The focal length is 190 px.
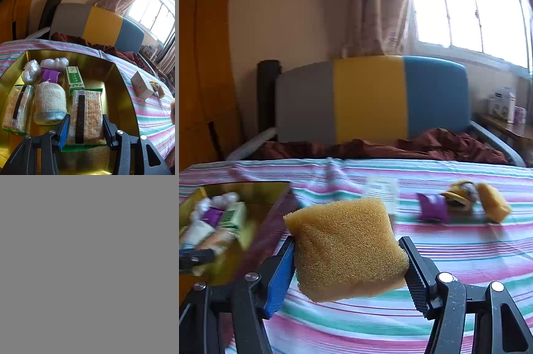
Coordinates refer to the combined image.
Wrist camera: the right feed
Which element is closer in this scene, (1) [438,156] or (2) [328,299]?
(2) [328,299]

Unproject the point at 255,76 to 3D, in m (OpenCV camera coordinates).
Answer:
(-0.752, -0.778, 1.152)

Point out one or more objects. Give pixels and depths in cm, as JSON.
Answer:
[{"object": "striped tablecloth", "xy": [502, 251], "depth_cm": 20.8}, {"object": "purple wrapper", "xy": [433, 207], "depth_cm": 27.7}, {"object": "yellow sponge", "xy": [345, 247], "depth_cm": 9.4}, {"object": "tray", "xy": [256, 189], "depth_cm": 32.9}]

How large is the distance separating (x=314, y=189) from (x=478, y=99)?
1342 mm

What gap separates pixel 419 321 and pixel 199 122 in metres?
1.40

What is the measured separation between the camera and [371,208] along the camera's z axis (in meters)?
0.11

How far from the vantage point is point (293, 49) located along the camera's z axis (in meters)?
1.05

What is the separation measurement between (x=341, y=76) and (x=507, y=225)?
0.97 metres

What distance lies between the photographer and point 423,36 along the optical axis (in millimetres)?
996

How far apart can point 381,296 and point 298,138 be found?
39.82 inches

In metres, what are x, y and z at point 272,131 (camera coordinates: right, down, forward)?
(-0.493, -0.275, 1.026)

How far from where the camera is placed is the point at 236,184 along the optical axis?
13.17 inches

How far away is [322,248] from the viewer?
3.72 inches

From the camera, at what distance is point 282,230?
261mm

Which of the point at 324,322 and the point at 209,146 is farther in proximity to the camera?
the point at 209,146

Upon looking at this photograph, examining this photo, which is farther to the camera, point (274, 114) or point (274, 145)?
point (274, 114)

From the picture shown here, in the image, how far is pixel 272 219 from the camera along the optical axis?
23.2 centimetres

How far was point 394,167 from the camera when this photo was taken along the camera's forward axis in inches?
17.78
